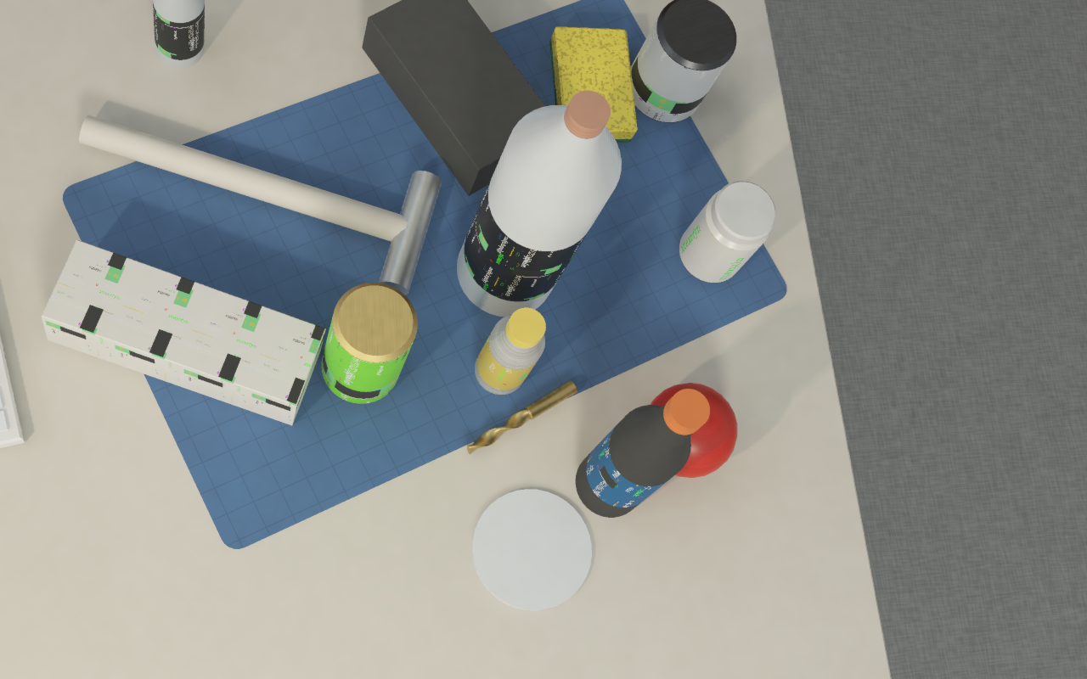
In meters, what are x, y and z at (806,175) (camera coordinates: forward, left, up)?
(2.256, -0.390, 0.244)

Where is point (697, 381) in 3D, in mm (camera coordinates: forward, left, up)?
(1356, -137, -37)

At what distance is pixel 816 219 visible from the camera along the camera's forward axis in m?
2.235

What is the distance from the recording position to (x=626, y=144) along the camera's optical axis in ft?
4.650

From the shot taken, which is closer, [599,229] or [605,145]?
[605,145]

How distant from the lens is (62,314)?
46.93 inches

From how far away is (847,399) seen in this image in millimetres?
2151

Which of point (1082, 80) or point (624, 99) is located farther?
point (1082, 80)

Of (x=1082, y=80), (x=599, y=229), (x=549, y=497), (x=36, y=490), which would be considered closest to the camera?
(x=36, y=490)

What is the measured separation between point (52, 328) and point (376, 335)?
0.263 m

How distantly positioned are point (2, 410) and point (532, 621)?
1.502 feet

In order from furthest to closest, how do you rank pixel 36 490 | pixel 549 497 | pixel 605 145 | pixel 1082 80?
pixel 1082 80 → pixel 549 497 → pixel 36 490 → pixel 605 145

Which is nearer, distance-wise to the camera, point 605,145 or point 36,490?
point 605,145

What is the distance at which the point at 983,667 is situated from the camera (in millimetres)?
2064

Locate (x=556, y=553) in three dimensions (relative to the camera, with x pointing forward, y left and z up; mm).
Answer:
(1273, -11, -180)

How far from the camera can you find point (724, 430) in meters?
1.270

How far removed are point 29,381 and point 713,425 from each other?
0.560 metres

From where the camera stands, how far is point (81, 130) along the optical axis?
128.3 cm

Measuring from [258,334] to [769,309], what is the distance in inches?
18.52

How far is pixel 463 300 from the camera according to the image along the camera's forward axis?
1.332 meters

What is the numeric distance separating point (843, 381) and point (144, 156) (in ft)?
3.859

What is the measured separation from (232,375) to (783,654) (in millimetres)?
517

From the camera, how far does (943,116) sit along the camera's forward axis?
2342mm
